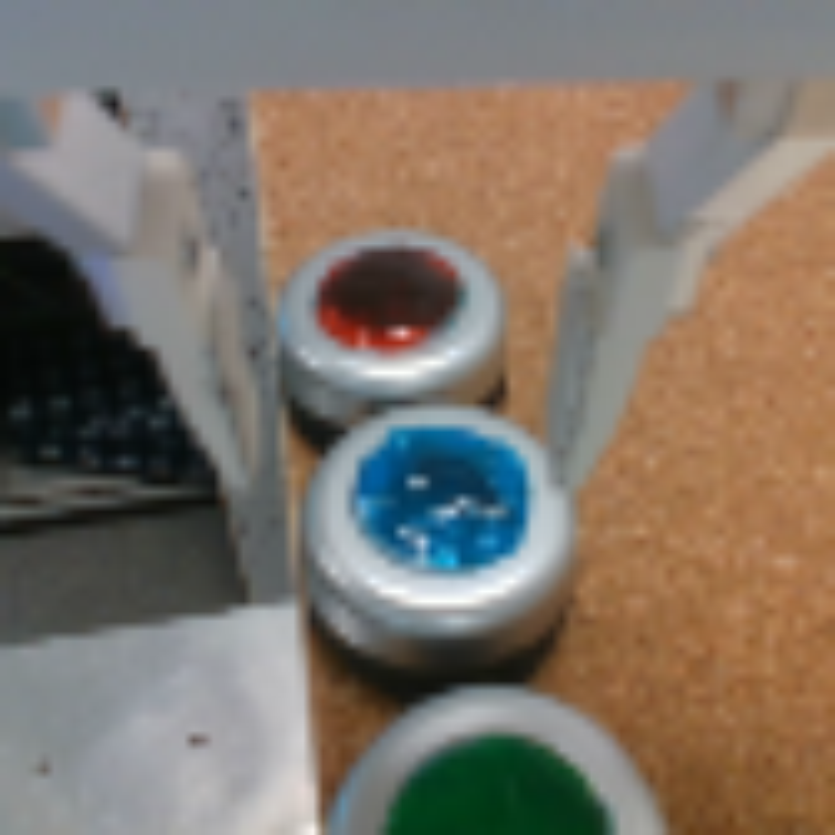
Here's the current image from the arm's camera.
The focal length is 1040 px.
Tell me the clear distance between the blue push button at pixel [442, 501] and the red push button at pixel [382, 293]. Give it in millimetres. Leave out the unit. 36
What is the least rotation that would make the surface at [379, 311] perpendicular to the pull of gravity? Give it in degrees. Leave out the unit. 8
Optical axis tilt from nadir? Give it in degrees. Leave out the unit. 42
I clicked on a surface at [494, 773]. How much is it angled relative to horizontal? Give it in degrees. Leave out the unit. 4
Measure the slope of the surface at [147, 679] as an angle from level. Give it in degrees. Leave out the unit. 0
